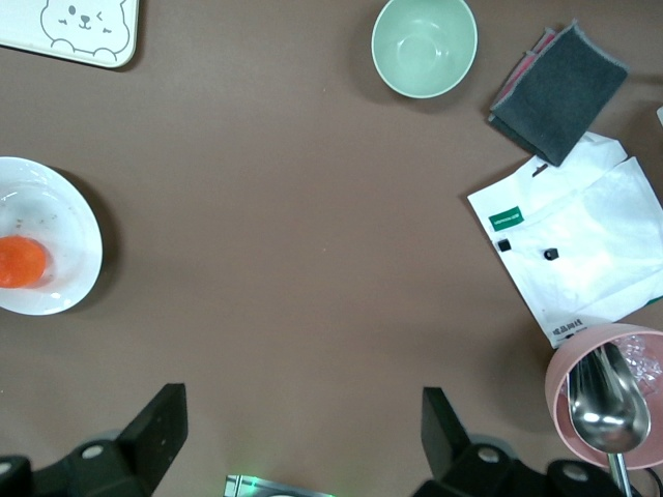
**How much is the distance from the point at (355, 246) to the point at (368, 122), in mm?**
around 168 millimeters

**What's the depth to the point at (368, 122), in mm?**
around 528 millimeters

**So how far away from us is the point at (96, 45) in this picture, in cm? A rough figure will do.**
around 51 centimeters

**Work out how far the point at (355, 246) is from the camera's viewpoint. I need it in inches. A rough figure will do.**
around 22 inches

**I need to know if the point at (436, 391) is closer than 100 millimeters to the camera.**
nope

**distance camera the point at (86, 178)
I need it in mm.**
around 558 millimeters

